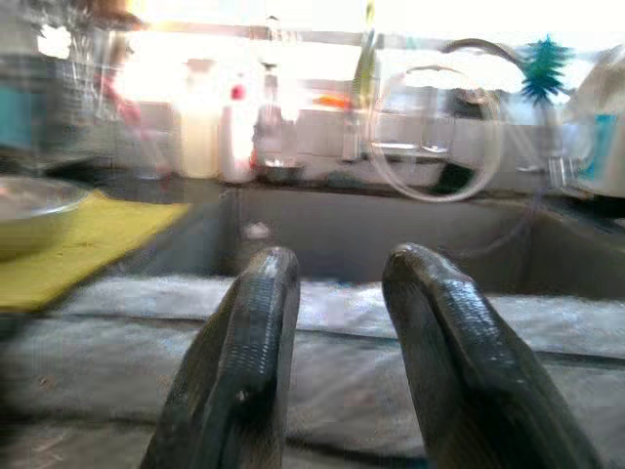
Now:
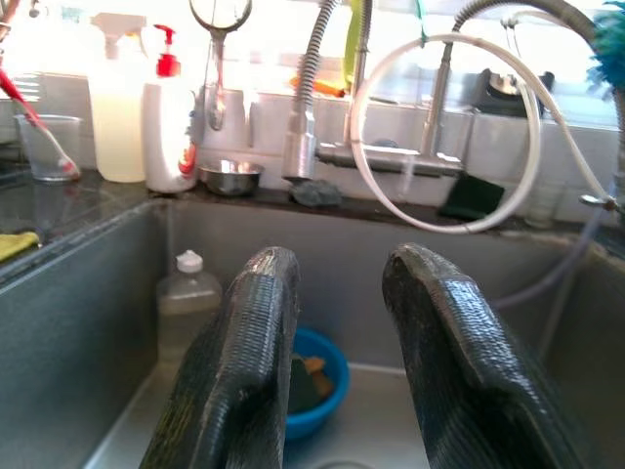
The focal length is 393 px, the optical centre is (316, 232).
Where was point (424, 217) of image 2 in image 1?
[420, 192]
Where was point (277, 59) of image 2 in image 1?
[312, 84]
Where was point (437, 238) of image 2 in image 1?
[431, 206]
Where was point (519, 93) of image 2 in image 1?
[483, 103]
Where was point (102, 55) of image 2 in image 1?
[184, 87]
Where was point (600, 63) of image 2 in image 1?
[530, 83]
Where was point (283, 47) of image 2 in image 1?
[312, 75]
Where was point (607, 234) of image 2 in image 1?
[549, 198]
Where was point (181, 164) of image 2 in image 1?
[248, 162]
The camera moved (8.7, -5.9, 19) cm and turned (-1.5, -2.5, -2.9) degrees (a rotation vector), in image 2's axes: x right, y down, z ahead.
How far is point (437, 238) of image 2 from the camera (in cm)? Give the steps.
Match in image 1: (431, 206)
Lens distortion: small
Corrected for the turn = (431, 206) rotated by (1.5, 2.5, 2.9) degrees = (452, 202)
Parallax in y = 202 - 238 = -36 px
Pixels from centre = 202 - 232 = -30 px
Depth = (focal length * move down - pixels from centre * move ahead) / parallax = (393 * (-5.9) - (-30) * 19) / (-36) = (-2318.7 - (-570)) / (-36) = -1748.7 / (-36) = 48.6 cm
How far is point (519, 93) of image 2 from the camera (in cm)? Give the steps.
Match in image 1: (483, 103)
Lens distortion: small
Corrected for the turn = (483, 103) rotated by (1.5, 2.5, 2.9) degrees = (512, 98)
Parallax in x = 512 - 519 = -7 px, too small to triangulate
Depth by eye ~ 51.0 cm
